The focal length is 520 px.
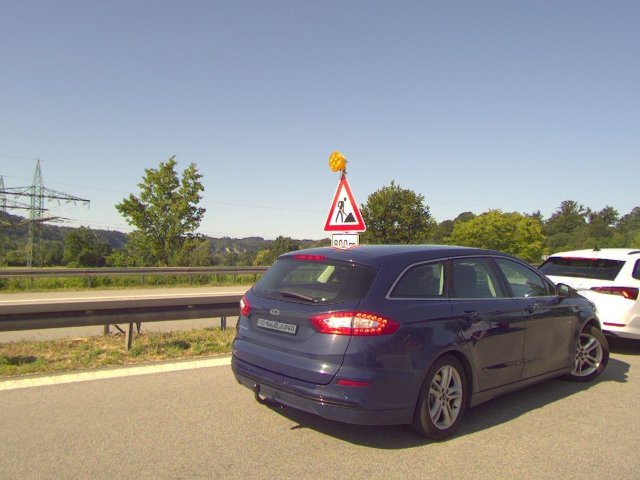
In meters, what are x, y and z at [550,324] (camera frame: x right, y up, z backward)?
(2.27, -0.81, -5.43)

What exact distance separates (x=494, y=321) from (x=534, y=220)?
44.1 m

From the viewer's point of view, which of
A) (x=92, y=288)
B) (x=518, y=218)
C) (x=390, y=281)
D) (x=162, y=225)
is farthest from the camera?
(x=518, y=218)

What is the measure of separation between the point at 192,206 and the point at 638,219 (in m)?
59.3

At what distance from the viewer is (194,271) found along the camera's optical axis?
927 inches

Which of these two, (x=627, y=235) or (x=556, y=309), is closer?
(x=556, y=309)

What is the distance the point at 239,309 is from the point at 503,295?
2.45 m

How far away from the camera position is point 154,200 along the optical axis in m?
25.4

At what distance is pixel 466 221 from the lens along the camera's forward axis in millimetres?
47433

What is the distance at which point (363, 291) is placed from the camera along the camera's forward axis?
12.6 ft

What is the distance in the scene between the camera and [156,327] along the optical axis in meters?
10.1

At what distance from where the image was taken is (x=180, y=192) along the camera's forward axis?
27718 mm

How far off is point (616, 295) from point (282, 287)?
5.63m

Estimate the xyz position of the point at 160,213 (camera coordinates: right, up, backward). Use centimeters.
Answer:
(-815, 132, -2559)

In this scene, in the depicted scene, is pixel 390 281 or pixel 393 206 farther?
pixel 393 206

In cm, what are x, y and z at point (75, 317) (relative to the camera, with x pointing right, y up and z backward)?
(-293, -90, -591)

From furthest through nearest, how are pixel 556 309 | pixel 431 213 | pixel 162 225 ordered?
pixel 431 213, pixel 162 225, pixel 556 309

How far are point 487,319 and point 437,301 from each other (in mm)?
635

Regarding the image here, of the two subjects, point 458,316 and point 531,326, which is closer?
point 458,316

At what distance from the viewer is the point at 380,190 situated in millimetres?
41422

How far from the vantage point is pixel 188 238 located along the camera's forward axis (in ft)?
93.7

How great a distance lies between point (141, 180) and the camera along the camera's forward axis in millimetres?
26562

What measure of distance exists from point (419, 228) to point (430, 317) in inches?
1497
